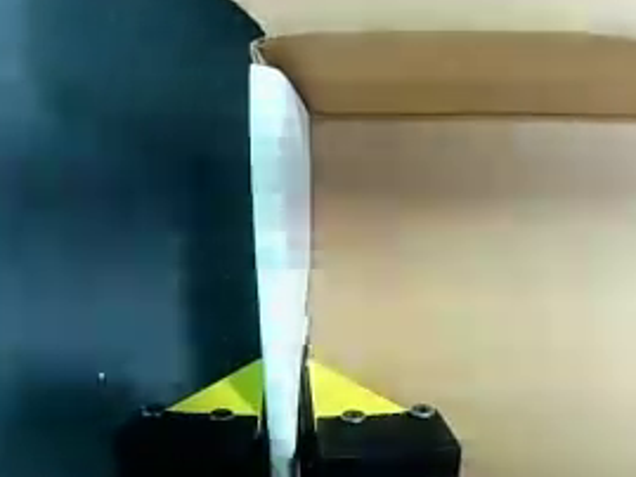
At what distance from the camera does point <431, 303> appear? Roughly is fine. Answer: approximately 12 cm
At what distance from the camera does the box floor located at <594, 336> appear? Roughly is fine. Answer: approximately 12 cm
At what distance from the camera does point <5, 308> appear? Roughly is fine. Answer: approximately 13 cm
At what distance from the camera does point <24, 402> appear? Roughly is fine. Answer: approximately 13 cm
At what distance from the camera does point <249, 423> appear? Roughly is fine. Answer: approximately 8 cm
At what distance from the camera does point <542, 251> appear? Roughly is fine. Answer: approximately 12 cm
